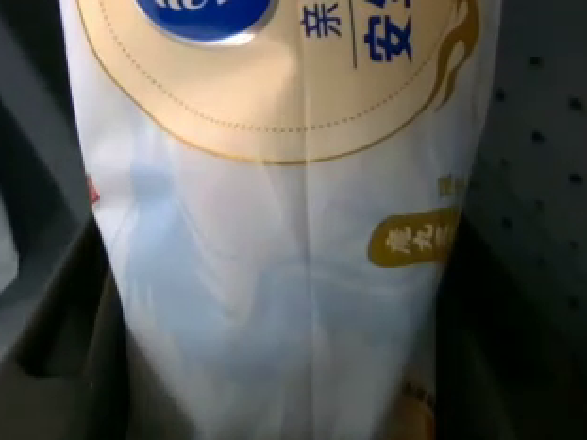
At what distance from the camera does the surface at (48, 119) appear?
0.312 m
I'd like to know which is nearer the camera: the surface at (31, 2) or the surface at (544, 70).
The surface at (544, 70)
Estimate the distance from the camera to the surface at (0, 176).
0.293 m
